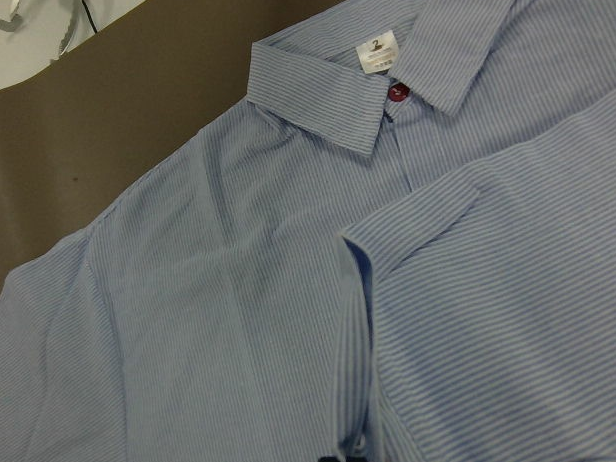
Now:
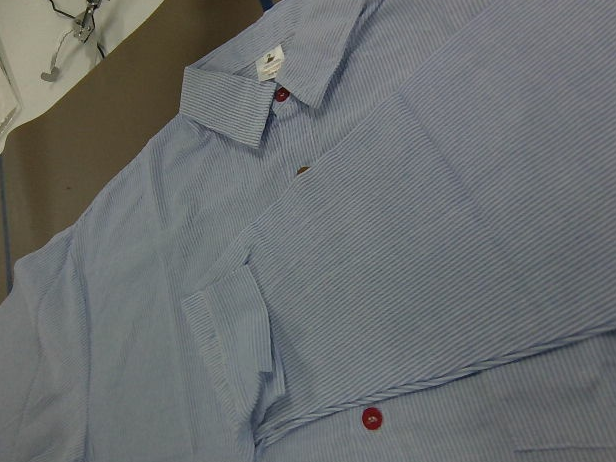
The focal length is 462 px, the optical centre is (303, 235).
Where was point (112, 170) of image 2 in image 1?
[144, 163]
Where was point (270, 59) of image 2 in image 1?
[378, 47]
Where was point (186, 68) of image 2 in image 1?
[254, 44]
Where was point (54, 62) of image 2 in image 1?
[15, 8]
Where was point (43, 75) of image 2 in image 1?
[0, 23]
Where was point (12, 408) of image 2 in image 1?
[6, 452]
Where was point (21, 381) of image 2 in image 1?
[18, 419]
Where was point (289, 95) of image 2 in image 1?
[409, 95]
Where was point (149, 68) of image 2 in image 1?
[194, 38]
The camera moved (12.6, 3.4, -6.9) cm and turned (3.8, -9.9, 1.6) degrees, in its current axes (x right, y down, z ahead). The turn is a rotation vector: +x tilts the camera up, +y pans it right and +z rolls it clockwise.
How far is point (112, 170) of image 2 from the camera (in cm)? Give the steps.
In image 1: (144, 163)
Lens distortion: small
With the camera's turn undone = (144, 163) rotated by (-3.8, 9.9, -1.6) degrees = (229, 200)
Disparity in x = 229 − 112 = 117 px
Pixels from centre = 229 − 303 = -74 px
Depth = (focal length × move right − pixels from centre × move ahead) / disparity = (462 × 12.6 − (-74) × (-6.9)) / 117 = (5821.2 − 510.6) / 117 = 5310.6 / 117 = 45.4 cm
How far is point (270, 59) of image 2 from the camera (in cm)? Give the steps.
In image 1: (378, 47)
Lens distortion: small
With the camera's turn undone = (378, 47) rotated by (-3.8, 9.9, -1.6) degrees = (455, 72)
Disparity in x = 455 − 270 = 185 px
Pixels from centre = 455 − 303 = 152 px
Depth = (focal length × move right − pixels from centre × move ahead) / disparity = (462 × 12.6 − 152 × (-6.9)) / 185 = (5821.2 − (-1048.8)) / 185 = 6870 / 185 = 37.1 cm
